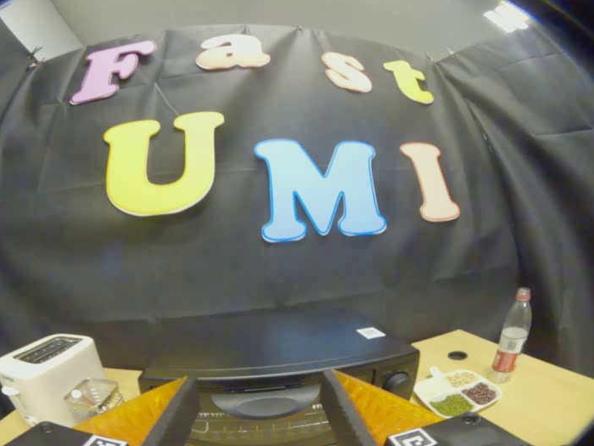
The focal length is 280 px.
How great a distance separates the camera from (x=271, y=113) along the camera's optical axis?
2.618 ft

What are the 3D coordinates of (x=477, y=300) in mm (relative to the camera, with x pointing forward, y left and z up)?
(771, -655, -275)

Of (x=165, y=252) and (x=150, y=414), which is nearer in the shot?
(x=150, y=414)

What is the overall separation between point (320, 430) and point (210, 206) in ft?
2.009

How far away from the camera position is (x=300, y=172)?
0.759m

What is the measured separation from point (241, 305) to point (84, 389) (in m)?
0.445

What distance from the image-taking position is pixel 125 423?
6.4 cm

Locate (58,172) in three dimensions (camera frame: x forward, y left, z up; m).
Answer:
(0.571, 0.696, 0.207)

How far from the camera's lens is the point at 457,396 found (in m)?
0.365

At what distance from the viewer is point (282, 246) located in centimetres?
70.2

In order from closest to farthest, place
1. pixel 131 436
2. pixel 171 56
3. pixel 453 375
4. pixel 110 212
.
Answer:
pixel 131 436 → pixel 453 375 → pixel 110 212 → pixel 171 56

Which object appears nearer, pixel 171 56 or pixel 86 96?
pixel 86 96

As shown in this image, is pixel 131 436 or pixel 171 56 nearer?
pixel 131 436

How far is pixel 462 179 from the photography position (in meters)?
0.918

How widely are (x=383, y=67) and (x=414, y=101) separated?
0.250 m

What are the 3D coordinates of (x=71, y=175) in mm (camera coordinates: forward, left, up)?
(582, 642, 186)

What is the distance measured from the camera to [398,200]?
81.2 centimetres

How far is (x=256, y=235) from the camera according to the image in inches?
27.26

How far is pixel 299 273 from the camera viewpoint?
69.6cm

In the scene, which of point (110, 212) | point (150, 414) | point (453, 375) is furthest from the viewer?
point (110, 212)

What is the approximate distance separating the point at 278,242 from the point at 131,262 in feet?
1.292

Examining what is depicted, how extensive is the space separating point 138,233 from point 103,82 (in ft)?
2.396

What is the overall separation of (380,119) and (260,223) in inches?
24.73
